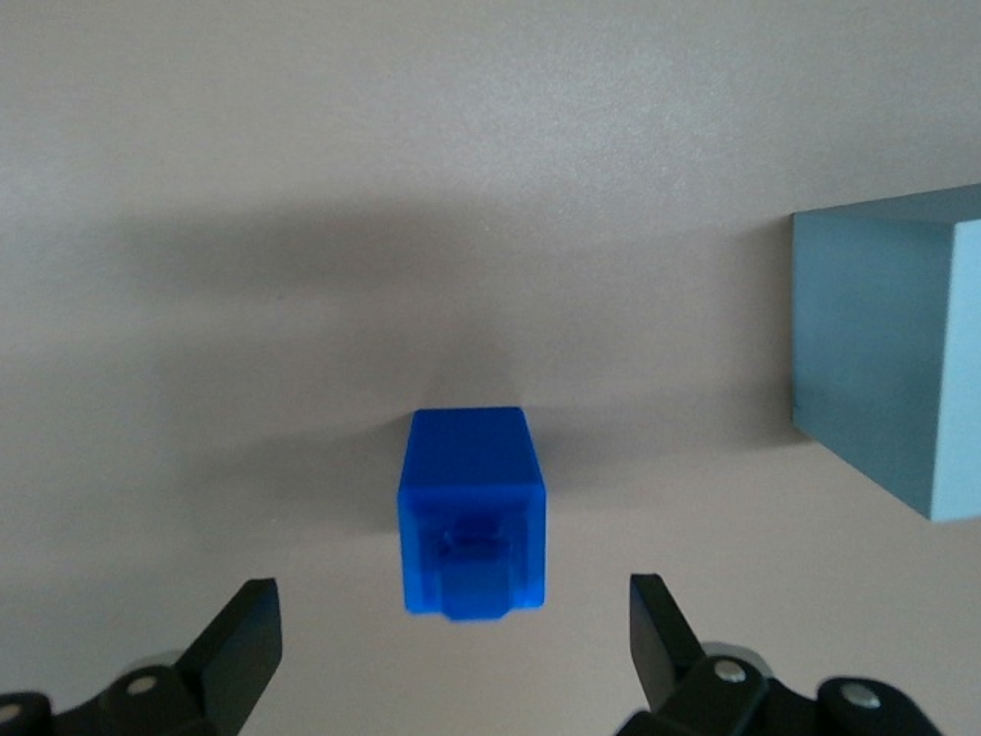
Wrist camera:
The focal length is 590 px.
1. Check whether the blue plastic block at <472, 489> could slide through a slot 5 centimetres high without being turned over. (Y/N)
N
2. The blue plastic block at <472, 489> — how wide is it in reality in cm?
4.3 centimetres
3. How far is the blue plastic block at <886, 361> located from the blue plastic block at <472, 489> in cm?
13.5 centimetres
